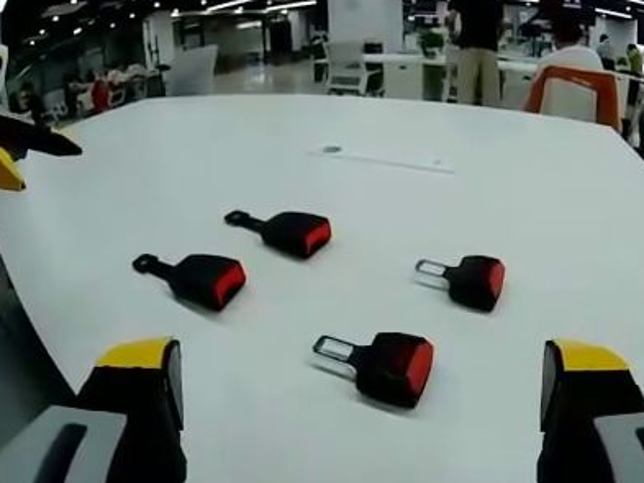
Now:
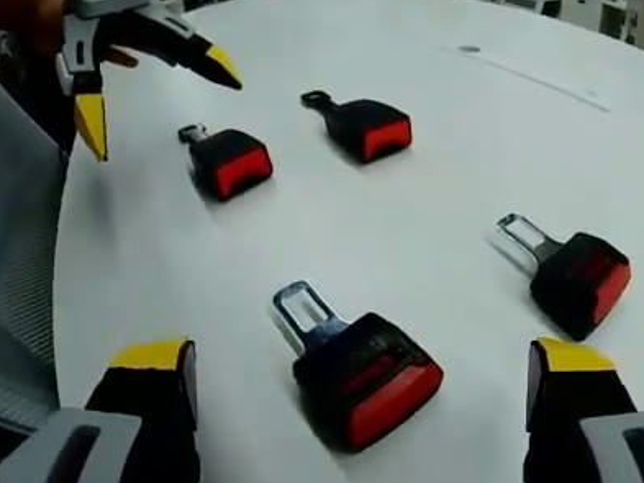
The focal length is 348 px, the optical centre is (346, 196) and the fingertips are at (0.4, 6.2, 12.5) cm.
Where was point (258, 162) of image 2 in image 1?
[237, 274]
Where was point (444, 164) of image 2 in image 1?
[361, 245]
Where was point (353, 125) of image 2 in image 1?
[286, 232]
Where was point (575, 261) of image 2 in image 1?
[470, 271]
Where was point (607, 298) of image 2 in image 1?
[496, 282]
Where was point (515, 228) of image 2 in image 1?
[425, 268]
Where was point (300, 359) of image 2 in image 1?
[356, 374]
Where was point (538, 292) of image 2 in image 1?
[455, 295]
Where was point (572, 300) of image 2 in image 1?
[477, 291]
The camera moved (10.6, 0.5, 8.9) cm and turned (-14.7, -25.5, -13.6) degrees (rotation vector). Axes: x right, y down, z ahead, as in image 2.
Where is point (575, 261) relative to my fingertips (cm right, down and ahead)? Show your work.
Match in image 1: (470, 271)
Lens distortion: too large to triangulate
Depth ≈ 15.7 cm
Right of the camera ≈ 12.5 cm
Down from the camera ≈ 3.5 cm
From the fingertips = (right, down, depth) - fingertips = (12.5, 3.5, 15.7) - (0.4, 6.2, 12.5) = (12.1, -2.7, 3.2) cm
Between the fingers? no
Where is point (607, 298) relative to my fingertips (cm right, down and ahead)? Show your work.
Match in image 1: (496, 282)
Lens distortion: too large to triangulate
Depth ≈ 13.7 cm
Right of the camera ≈ 13.5 cm
Down from the camera ≈ 5.3 cm
From the fingertips = (right, down, depth) - fingertips = (13.5, 5.3, 13.7) - (0.4, 6.2, 12.5) = (13.1, -0.9, 1.2) cm
Between the fingers? no
